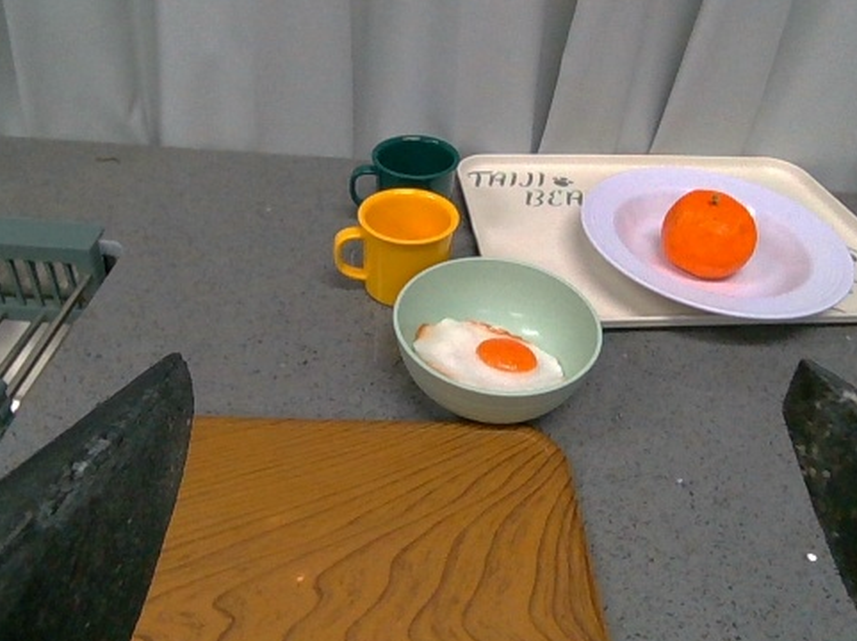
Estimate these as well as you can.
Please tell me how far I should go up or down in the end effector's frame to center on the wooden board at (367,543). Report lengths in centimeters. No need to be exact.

25 cm down

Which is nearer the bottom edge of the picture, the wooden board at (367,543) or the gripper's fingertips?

the wooden board at (367,543)

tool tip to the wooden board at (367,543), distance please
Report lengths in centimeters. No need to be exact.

30 cm

